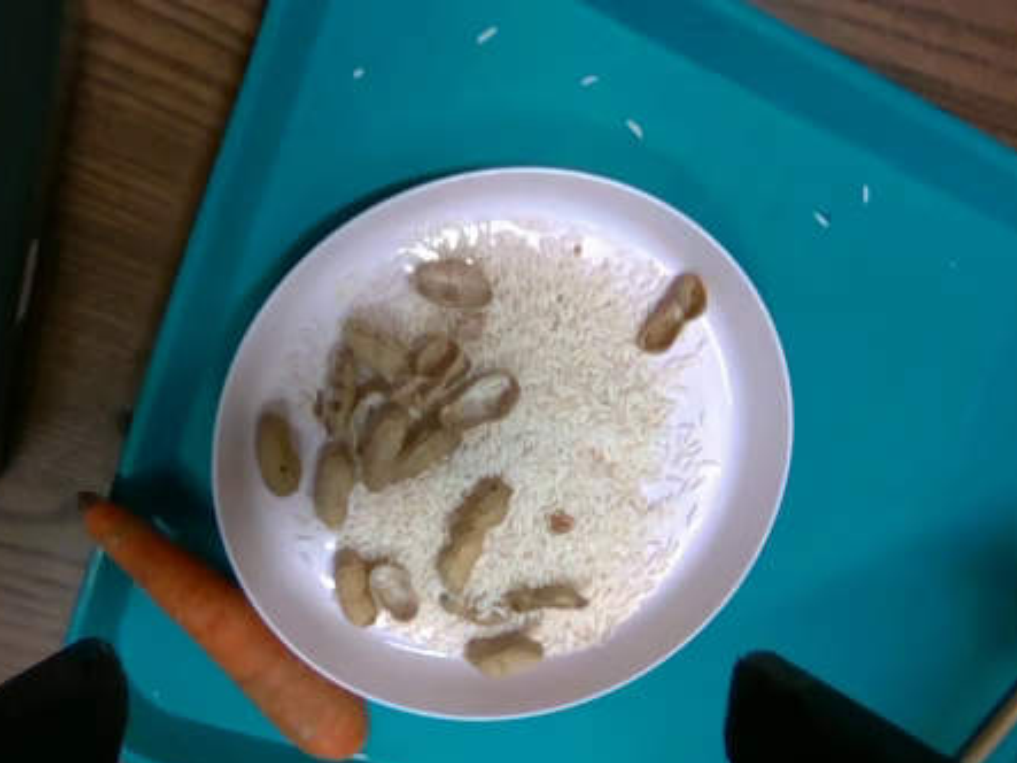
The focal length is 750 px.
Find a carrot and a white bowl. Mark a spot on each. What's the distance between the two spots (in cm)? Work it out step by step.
Carrot: at (317, 713), depth ≈ 24.6 cm
White bowl: at (423, 686), depth ≈ 26.3 cm
Offset in the image plane ≈ 3.5 cm
Depth offset = 26.3 - 24.6 = 1.7 cm
Total distance = sqrt(offset in the image plane^2 + depth offset^2) = sqrt(3.5^2 + 1.7^2) = 3.9 cm
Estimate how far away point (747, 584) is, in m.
0.285
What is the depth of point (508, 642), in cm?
26.8
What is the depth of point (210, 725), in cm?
27.5
